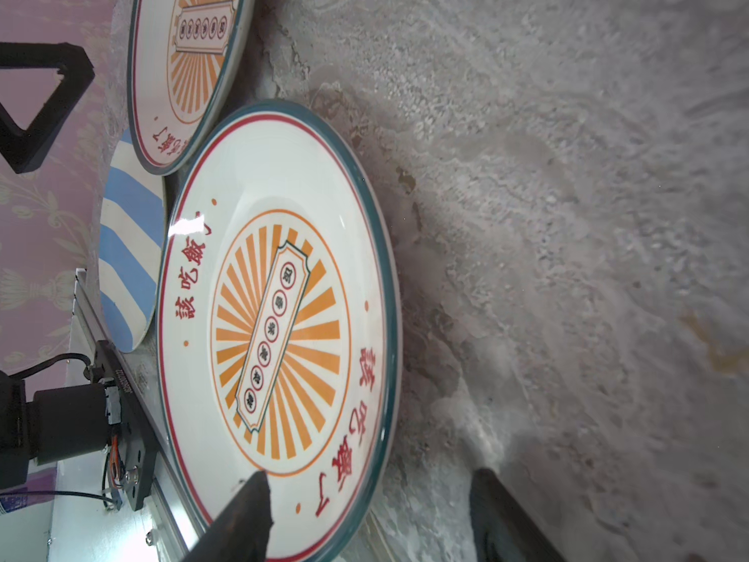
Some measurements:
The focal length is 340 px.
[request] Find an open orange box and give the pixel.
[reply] There isn't an open orange box in this view.
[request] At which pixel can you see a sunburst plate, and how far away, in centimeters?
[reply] (x=280, y=336), 17 centimeters
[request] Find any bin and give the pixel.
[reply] I can't tell, because I don't see any bin.
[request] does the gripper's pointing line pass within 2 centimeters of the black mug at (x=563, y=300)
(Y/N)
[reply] This photo doesn't show any black mug.
